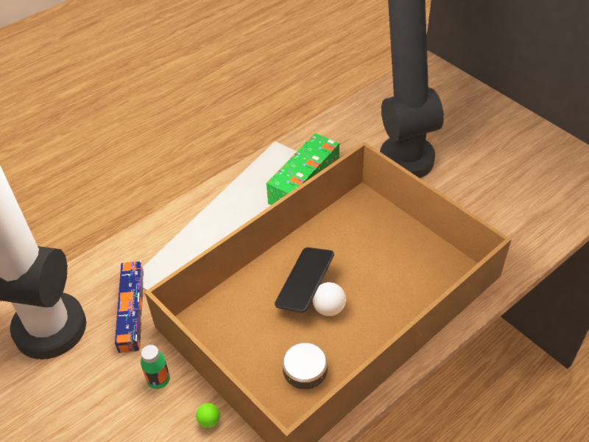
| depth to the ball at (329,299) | 1.5 m |
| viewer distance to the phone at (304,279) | 1.5 m |
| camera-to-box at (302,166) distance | 1.7 m |
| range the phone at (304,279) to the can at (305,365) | 0.2 m |
